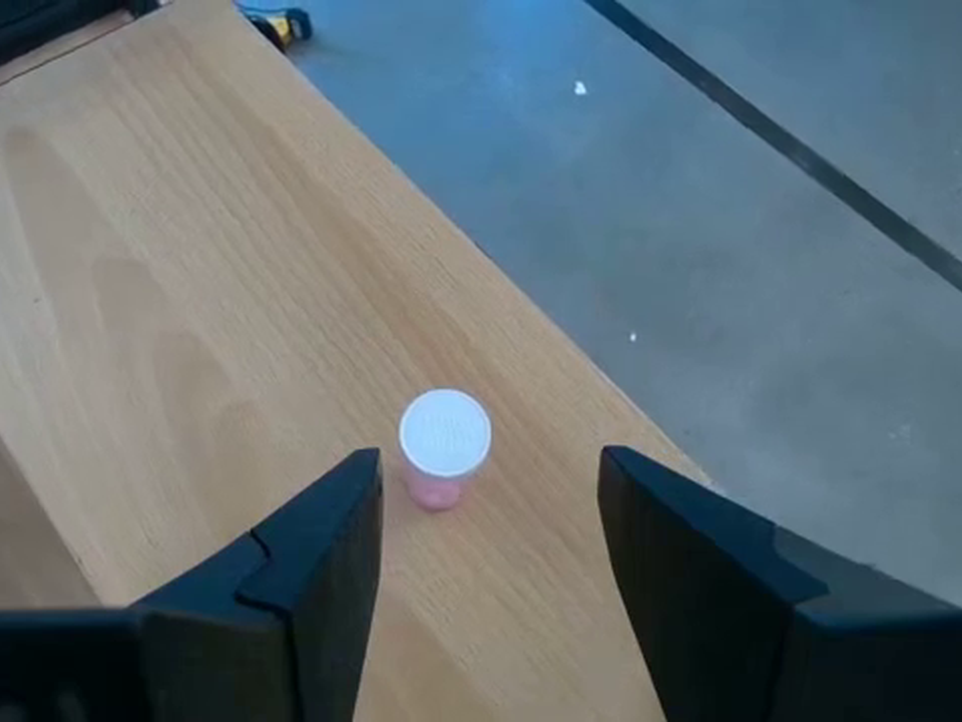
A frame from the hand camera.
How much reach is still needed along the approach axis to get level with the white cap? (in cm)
The white cap is 7.3 cm ahead.
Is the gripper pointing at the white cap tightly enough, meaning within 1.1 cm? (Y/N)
N.
